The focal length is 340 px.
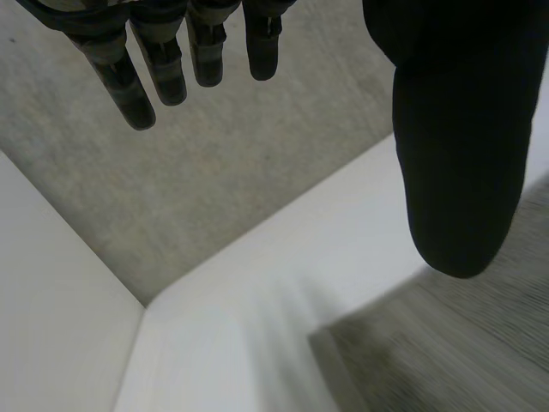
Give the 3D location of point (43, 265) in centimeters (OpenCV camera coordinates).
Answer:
(-31.8, 7.8, 45.7)

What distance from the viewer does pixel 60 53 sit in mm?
530

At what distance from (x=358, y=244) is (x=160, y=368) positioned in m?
0.293

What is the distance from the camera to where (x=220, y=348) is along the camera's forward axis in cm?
38.7

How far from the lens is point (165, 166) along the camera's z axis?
0.603m

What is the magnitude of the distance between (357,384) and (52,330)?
362 millimetres

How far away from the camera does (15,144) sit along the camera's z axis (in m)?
0.548

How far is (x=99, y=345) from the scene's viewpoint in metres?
0.456

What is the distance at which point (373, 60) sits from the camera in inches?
24.86

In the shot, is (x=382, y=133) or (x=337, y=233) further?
(x=382, y=133)

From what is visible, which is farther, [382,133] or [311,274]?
[382,133]

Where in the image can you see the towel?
[446, 343]

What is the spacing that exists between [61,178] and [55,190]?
2.4cm

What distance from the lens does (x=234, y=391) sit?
316mm

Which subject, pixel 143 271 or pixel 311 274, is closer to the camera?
pixel 311 274

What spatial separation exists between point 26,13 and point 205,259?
1.601 ft

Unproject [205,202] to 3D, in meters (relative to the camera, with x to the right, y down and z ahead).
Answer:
(-0.131, -0.013, 0.632)

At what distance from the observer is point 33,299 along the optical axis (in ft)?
1.329
